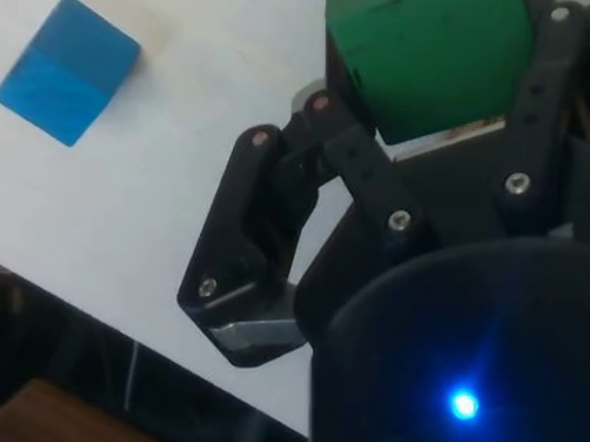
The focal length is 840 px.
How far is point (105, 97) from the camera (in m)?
0.43
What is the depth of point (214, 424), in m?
2.03
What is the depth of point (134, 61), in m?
0.48
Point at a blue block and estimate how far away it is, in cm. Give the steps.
Pixel: (76, 62)
Endpoints: (34, 122), (104, 20)
Size in pixels = sqrt((104 - 34)^2 + (122 - 20)^2) = 124 px
Physical size: about 6.7 cm
Depth = focal length * physical size / size in pixels = 840 * 6.7 / 124 = 45.4 cm
